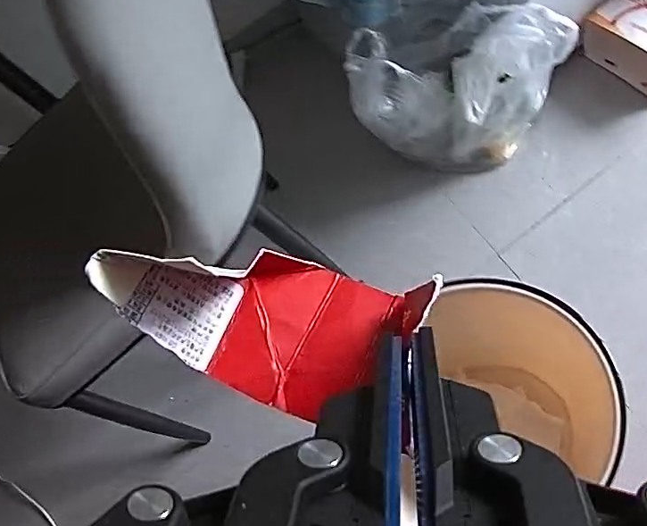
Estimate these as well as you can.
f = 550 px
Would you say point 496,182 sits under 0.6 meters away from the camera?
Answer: No
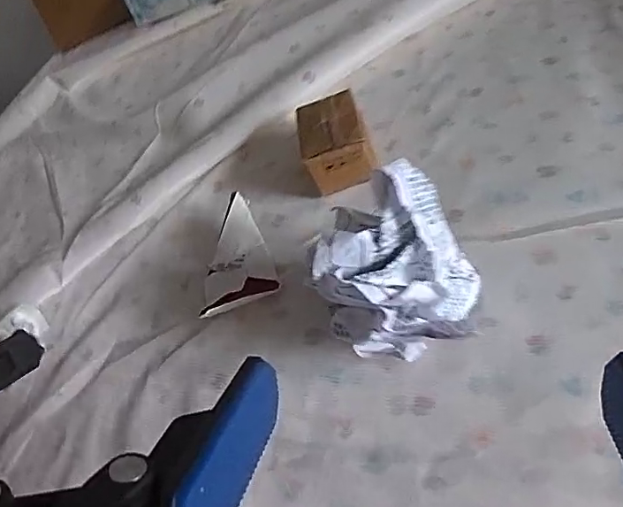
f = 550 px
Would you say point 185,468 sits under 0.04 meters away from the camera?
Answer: No
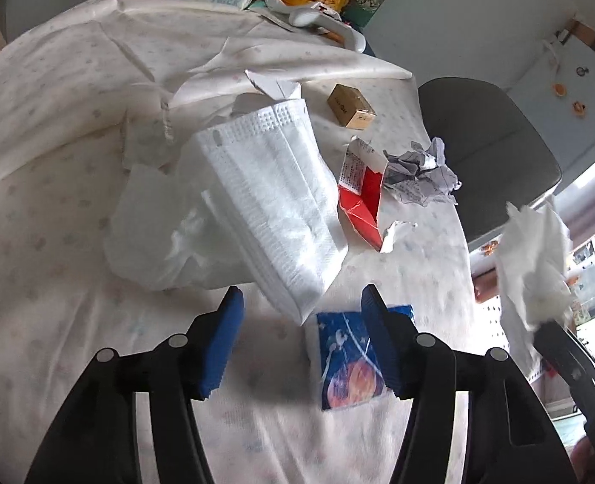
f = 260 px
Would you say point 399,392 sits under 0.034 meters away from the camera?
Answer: No
